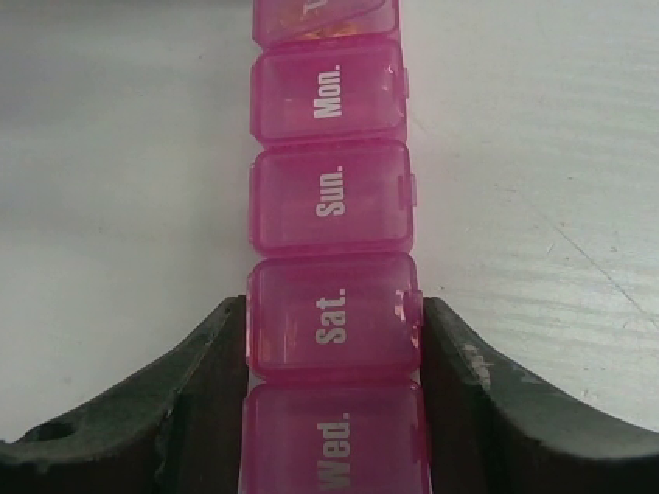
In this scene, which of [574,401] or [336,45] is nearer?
[574,401]

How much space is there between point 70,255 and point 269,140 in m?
0.071

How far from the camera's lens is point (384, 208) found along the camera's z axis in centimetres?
14.0

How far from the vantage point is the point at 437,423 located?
0.122 meters

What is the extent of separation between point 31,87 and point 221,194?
8.0cm

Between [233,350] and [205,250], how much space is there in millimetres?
55

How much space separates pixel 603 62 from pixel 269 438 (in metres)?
0.132

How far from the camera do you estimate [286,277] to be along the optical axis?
14.0cm

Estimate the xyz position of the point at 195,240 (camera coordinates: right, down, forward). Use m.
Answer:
(-0.038, -0.002, 0.171)

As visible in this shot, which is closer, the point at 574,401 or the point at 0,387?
the point at 574,401

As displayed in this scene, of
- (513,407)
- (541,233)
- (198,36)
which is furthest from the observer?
(198,36)

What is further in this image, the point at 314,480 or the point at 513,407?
the point at 314,480

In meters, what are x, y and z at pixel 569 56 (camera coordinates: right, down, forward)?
(0.067, -0.054, 0.167)

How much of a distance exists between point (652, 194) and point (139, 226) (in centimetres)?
13.9

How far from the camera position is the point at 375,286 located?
5.33 inches

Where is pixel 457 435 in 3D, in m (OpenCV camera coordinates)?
(0.021, 0.031, 0.101)

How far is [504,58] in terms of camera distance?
17.0 cm

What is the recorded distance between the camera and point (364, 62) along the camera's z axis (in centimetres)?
15.2

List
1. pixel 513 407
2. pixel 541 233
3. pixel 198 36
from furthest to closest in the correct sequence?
pixel 198 36 > pixel 541 233 > pixel 513 407

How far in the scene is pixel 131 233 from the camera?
175mm

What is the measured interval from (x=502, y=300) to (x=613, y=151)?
5.0cm

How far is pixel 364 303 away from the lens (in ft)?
0.442

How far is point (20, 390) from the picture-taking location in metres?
0.168
